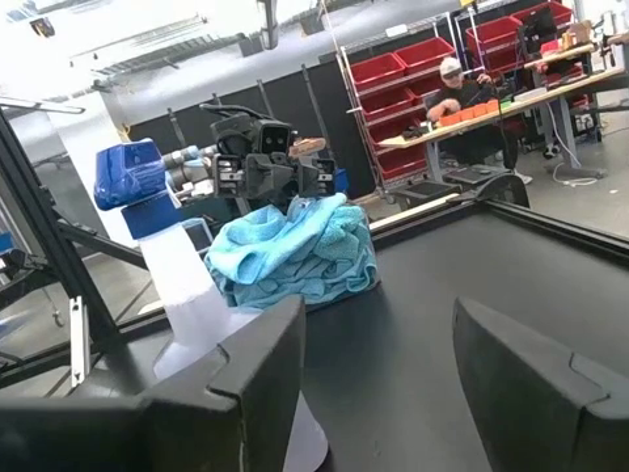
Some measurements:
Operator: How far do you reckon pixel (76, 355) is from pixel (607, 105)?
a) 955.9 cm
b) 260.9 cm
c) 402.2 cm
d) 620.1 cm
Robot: c) 402.2 cm
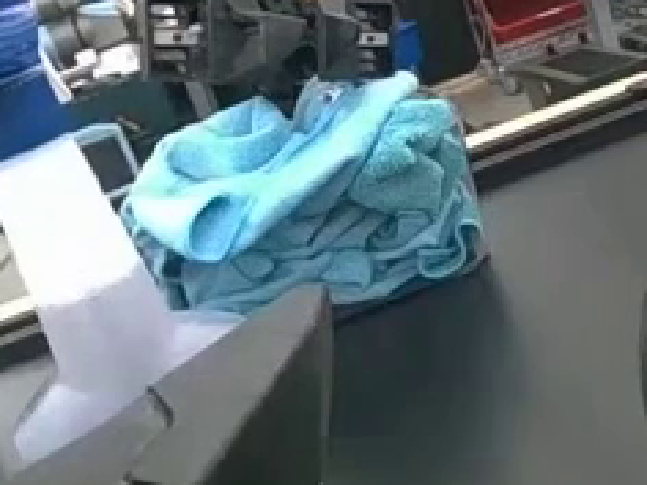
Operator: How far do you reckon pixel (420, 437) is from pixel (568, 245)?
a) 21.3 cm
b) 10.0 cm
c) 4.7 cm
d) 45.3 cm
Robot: a) 21.3 cm
